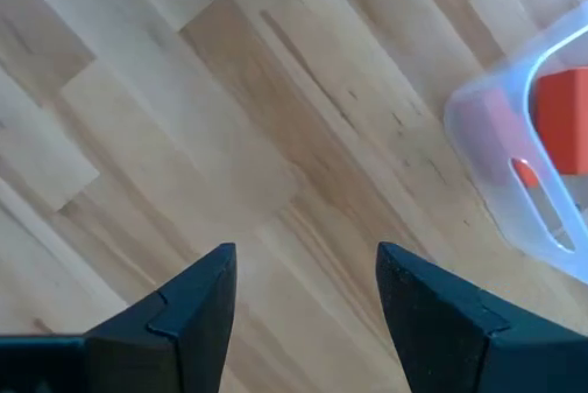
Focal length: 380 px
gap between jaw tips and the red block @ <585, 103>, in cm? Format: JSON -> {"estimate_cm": 21.1}
